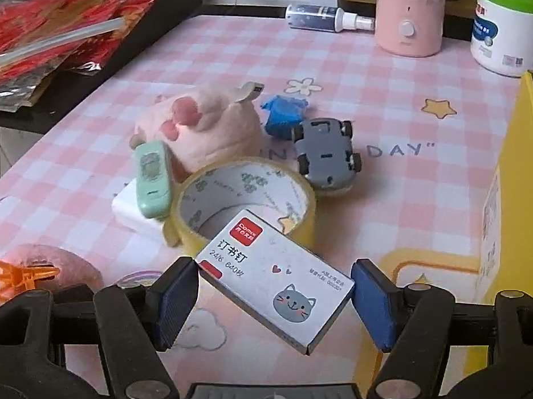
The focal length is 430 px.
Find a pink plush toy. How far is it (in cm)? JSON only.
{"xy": [206, 126], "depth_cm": 29.7}
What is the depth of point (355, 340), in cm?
23.2
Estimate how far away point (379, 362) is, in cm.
21.9
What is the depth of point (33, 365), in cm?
5.7
